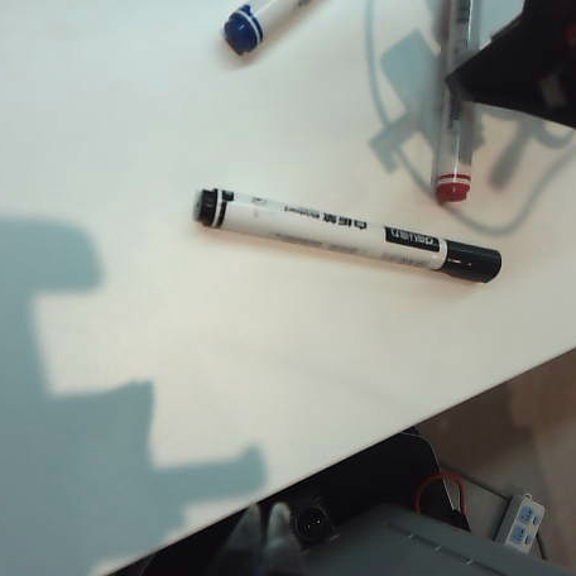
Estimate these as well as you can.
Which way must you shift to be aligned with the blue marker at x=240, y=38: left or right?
Left.
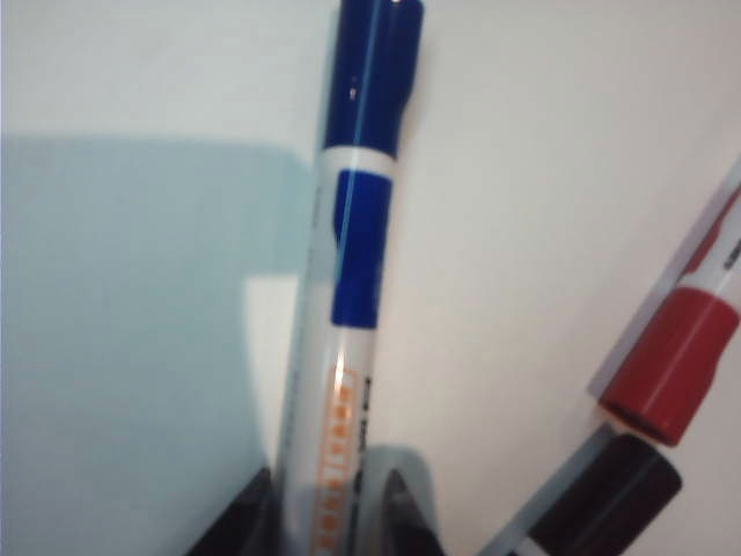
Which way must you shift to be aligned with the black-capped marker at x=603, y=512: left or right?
Right.
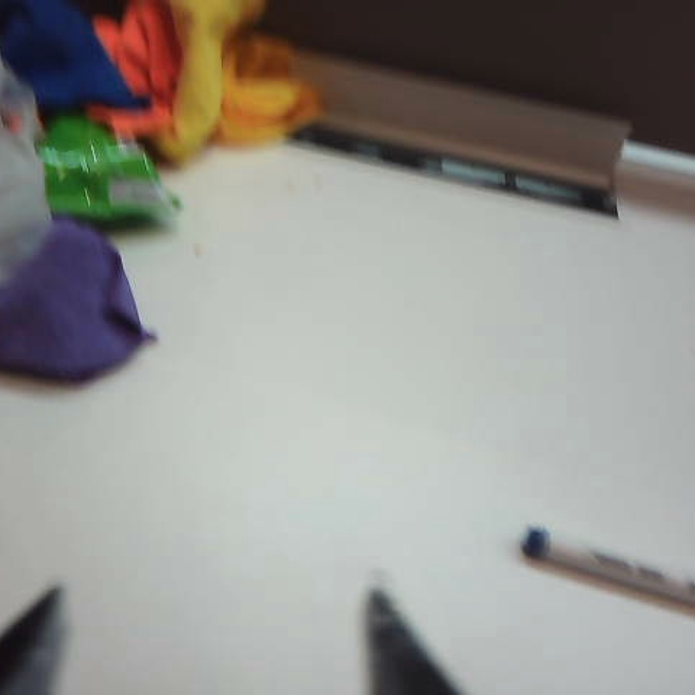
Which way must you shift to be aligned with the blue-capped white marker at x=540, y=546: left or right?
Right.
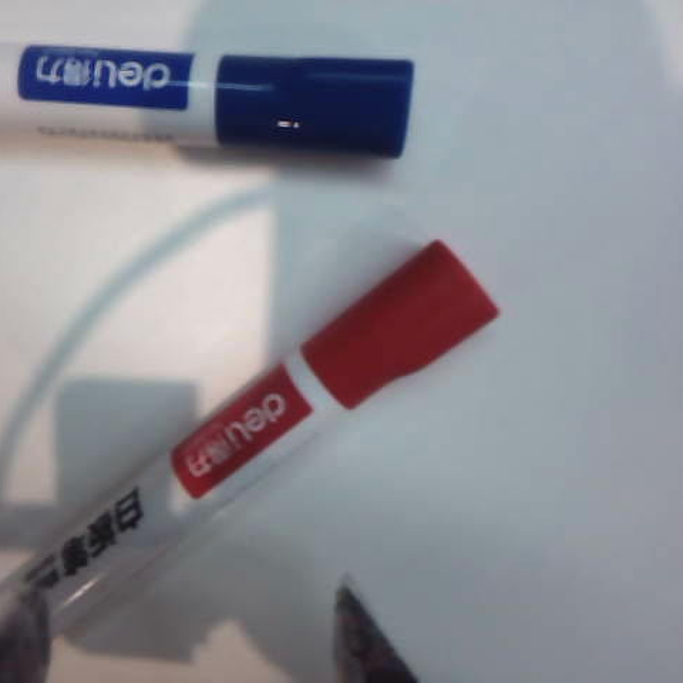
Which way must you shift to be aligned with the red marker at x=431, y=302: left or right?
Right.
